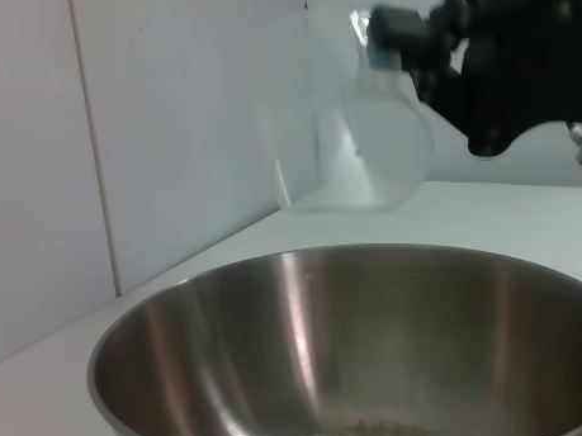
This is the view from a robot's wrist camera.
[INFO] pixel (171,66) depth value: 0.672 meters
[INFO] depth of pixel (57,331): 0.578 meters
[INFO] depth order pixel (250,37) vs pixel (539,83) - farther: pixel (250,37)
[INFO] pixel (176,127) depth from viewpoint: 0.687 meters
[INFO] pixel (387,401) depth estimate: 0.413 meters
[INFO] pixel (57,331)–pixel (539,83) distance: 0.404 meters
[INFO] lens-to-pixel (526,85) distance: 0.316 meters
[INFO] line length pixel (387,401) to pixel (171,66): 0.379 meters
